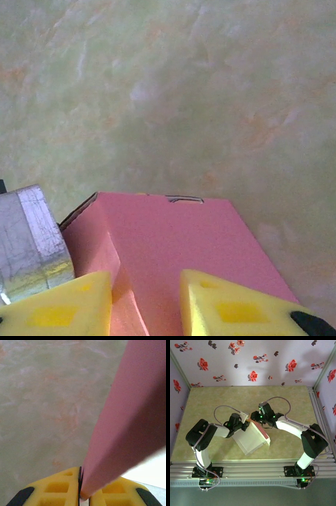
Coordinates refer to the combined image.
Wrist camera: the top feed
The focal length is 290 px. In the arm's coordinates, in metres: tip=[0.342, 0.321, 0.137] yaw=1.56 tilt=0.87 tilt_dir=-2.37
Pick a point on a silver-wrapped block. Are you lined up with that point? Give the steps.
Silver-wrapped block: at (25, 242)
Going straight down, the gripper lands at: (154, 282)
Gap right in the image ≈ -0.030 m
Gap up in the image ≈ 0.014 m
Image right, in the arm's axes = (cos(yaw), sin(yaw)) = (cos(1.56), sin(1.56)) = (0.011, 1.000)
Image up, in the arm's axes = (-sin(yaw), cos(yaw)) = (-1.000, 0.011)
Move = gap right · image right + gap up · image up = -0.030 · (0.011, 1.000) + 0.014 · (-1.000, 0.011) = (-0.014, -0.030) m
Goal = tip + move = (0.342, 0.321) + (-0.014, -0.030) = (0.328, 0.291) m
Length of the move = √((-0.014)² + (-0.030)²) = 0.033 m
Lined up (within 0.02 m)? 0.033 ≥ 0.02, so no
